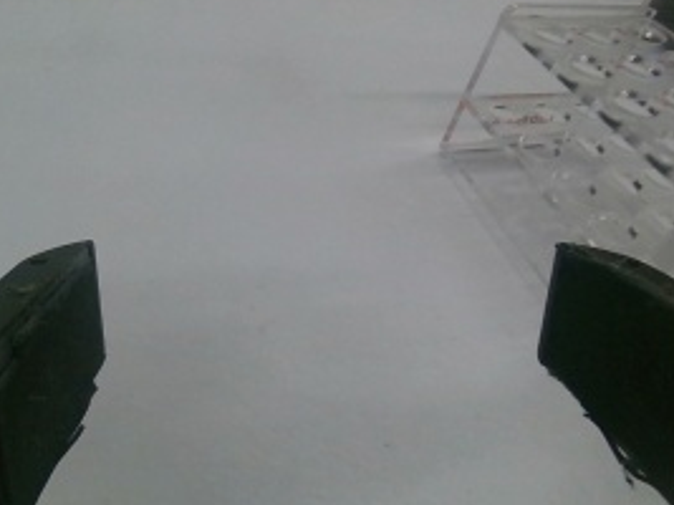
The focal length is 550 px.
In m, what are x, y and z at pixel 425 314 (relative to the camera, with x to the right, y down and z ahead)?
(0.032, 0.023, 0.210)

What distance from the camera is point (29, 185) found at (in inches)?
8.08

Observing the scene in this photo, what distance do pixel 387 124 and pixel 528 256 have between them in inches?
3.84

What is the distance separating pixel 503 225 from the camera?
0.26 metres

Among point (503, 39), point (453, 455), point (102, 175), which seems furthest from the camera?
point (503, 39)

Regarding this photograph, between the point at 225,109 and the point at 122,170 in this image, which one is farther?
the point at 225,109

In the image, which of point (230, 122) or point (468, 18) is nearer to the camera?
point (230, 122)

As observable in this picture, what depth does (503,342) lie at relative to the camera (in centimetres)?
21.0

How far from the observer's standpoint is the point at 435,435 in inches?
6.97

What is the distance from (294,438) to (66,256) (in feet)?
0.34

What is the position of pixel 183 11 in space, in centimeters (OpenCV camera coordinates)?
(-9.4, -14.7, 32.6)

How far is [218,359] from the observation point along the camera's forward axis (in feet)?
0.57

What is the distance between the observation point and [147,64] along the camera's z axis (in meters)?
0.28

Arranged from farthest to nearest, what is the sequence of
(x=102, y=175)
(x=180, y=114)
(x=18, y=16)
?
(x=18, y=16), (x=180, y=114), (x=102, y=175)

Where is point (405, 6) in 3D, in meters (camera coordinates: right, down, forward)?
(0.046, -0.172, 0.396)

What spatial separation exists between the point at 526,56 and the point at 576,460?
280 mm

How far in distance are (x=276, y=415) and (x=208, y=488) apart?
3.0cm

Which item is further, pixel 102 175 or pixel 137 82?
pixel 137 82

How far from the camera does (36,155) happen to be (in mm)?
217

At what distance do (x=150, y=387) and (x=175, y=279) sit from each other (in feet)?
0.14

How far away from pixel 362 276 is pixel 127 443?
0.11m

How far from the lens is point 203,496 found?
0.15m

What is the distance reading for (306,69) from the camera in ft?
1.01
